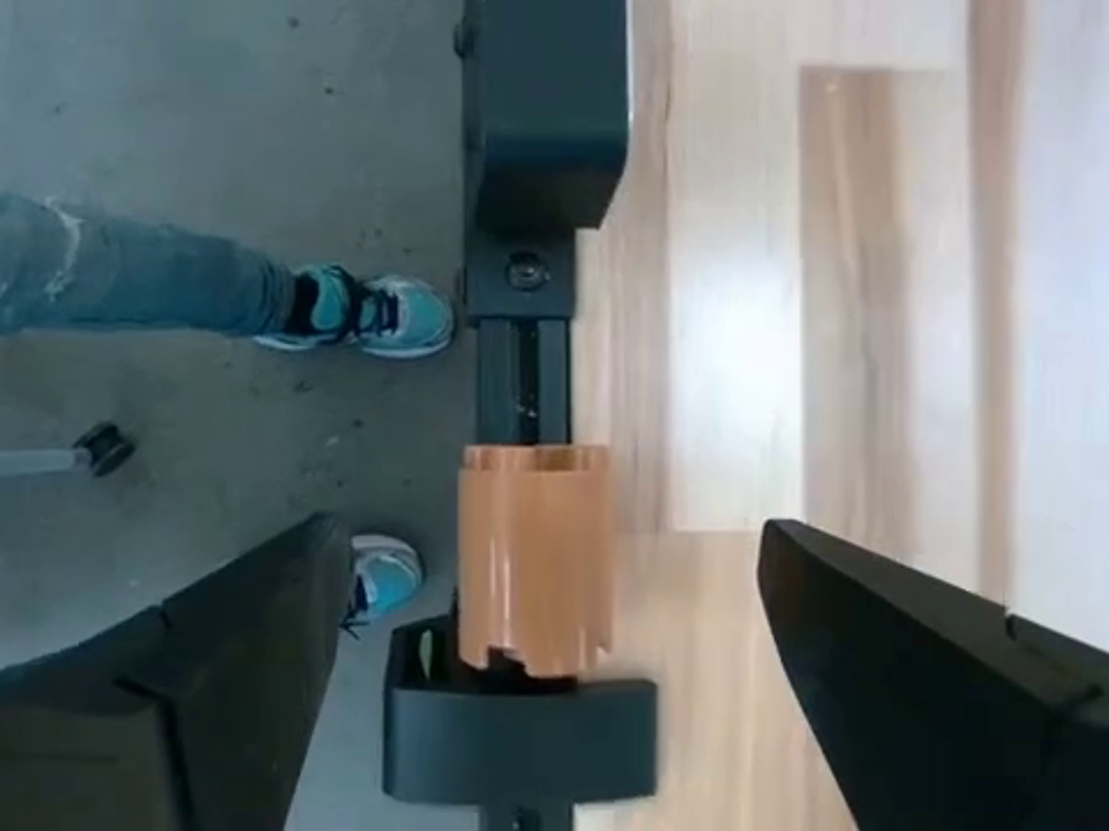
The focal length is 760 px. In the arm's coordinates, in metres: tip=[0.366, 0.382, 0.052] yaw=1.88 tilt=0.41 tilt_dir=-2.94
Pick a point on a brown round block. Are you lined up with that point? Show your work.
Brown round block: pixel (534, 488)
Going straight down, the gripper lands at: (533, 523)
Error right in the picture ≈ 0.000 m
Error up in the picture ≈ 0.006 m
Picture right, in the arm's axes = (cos(yaw), sin(yaw)) = (cos(1.88), sin(1.88)) = (-0.304, 0.953)
Picture up, in the arm's axes = (-sin(yaw), cos(yaw)) = (-0.953, -0.304)
Move = error right × picture right + error up × picture up = 0.000 × (-0.304, 0.953) + 0.006 × (-0.953, -0.304) = (-0.006, -0.002) m
Target = tip + move = (0.366, 0.382) + (-0.006, -0.002) = (0.360, 0.380) m
Length of the move = √((-0.006)² + (-0.002)²) = 0.006 m
Lined up (within 0.02 m)? 0.006 < 0.02, so yes
